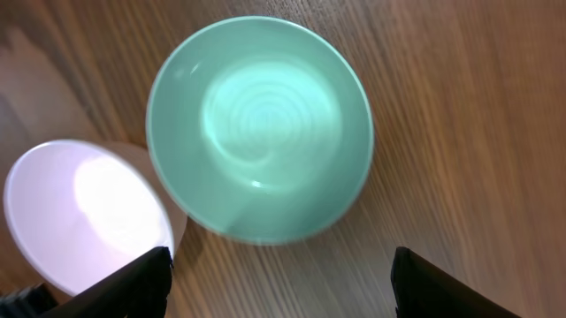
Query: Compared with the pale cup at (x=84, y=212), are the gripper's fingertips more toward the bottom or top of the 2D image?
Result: The gripper's fingertips are nearer the bottom of the 2D image than the pale cup at (x=84, y=212).
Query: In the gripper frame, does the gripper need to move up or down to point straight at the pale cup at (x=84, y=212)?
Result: Go down.
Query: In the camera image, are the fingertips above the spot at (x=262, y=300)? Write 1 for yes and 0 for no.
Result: 1.
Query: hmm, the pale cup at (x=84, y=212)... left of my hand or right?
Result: Should be left.
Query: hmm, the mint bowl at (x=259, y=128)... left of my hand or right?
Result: Should be left.
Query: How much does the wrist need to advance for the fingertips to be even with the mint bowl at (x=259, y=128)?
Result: 11.8 cm forward.
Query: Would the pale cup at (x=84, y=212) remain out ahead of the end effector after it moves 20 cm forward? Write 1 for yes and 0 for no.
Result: 0
